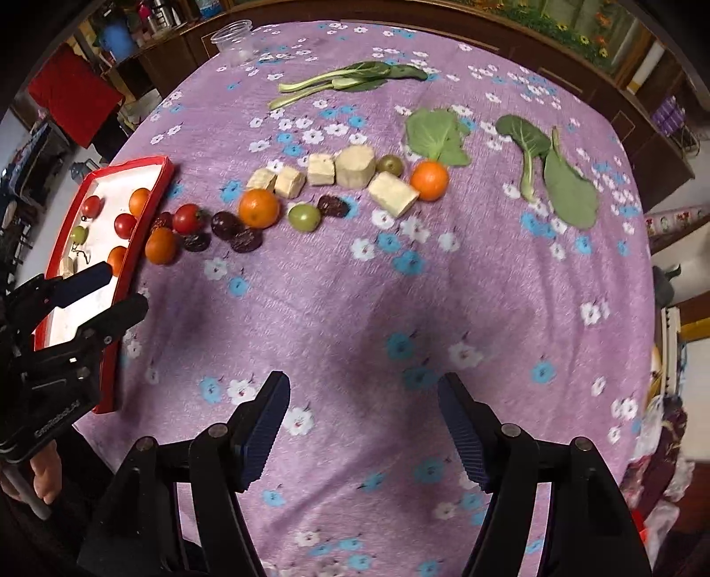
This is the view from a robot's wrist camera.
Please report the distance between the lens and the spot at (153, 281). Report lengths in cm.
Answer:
21.7 cm, roughly.
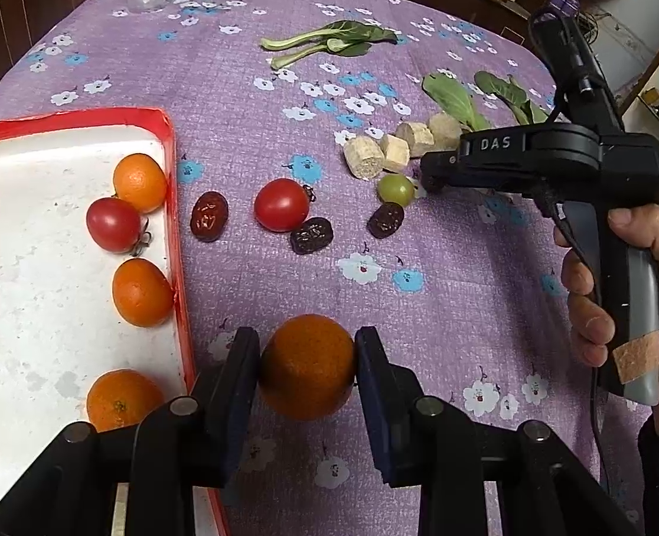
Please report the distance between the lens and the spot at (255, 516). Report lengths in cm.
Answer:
14.0 cm, roughly.
